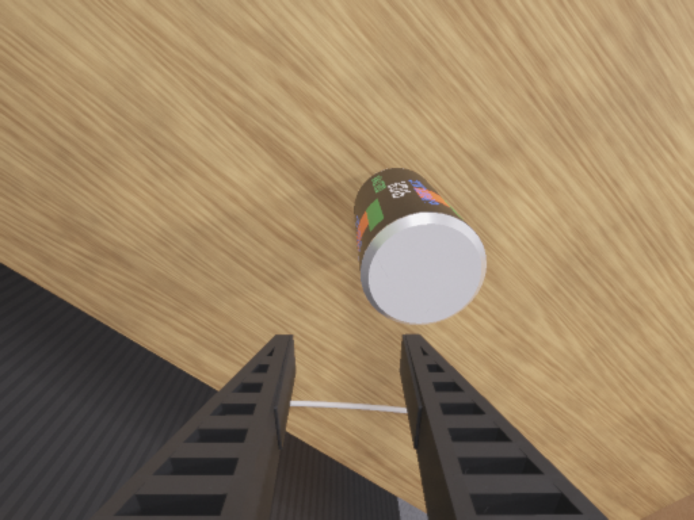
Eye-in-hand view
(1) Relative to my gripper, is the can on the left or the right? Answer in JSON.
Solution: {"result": "right"}
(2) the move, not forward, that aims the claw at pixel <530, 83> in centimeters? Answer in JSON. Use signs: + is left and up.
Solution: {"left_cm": -13.1, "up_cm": 8.1}
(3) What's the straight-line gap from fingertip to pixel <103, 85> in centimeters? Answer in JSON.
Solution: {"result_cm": 27.0}
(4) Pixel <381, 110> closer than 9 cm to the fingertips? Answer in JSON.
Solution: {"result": false}
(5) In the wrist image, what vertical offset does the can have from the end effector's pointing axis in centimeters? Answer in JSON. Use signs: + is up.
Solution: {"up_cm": 0.5}
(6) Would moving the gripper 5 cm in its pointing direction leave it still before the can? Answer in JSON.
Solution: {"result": true}
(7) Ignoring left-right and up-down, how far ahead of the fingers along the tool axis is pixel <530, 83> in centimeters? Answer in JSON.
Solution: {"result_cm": 19.6}
